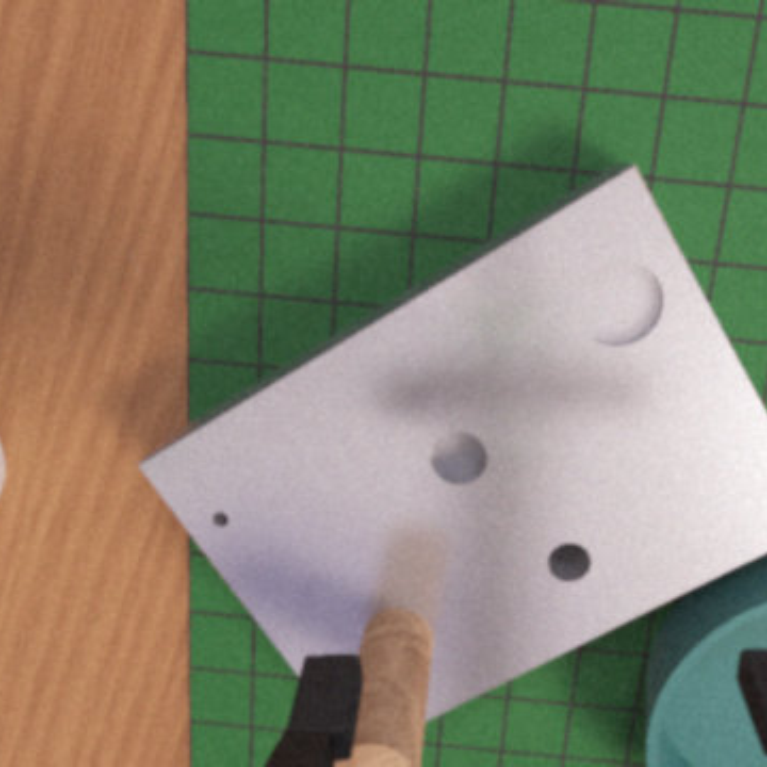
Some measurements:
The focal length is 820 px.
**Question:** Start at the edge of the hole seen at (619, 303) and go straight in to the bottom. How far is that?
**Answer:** 3 millimetres

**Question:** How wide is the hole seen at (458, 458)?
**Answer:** 15 millimetres

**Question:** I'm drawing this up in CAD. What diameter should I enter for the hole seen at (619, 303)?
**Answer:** 21 millimetres

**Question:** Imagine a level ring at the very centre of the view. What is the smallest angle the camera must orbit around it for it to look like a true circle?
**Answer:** 18°

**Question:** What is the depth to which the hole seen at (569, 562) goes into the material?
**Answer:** 18 millimetres

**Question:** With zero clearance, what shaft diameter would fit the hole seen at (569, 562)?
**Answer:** 12 millimetres

